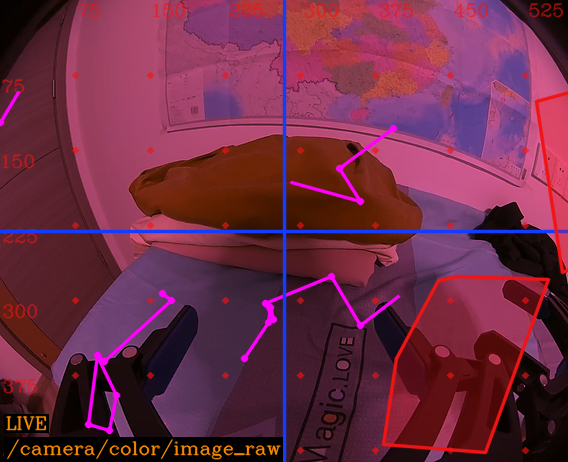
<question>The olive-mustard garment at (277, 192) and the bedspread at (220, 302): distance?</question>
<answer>It's about 13.4cm.</answer>
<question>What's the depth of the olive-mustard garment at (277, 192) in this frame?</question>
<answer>Approximately 21.4cm.</answer>
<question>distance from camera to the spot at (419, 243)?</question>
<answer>31.3cm from the camera.</answer>
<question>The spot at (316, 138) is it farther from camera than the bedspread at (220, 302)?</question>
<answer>Yep.</answer>
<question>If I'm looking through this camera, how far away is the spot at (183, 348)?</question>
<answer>It's roughly 8.6cm from the lens.</answer>
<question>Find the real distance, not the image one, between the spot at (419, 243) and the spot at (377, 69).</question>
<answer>Close to 32.6cm.</answer>
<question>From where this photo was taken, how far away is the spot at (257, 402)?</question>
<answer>It's about 14.6cm away.</answer>
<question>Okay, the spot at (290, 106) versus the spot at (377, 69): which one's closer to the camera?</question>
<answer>The spot at (377, 69) is the nearer one.</answer>
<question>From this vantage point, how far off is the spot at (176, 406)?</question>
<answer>I'd estimate 13.4cm.</answer>
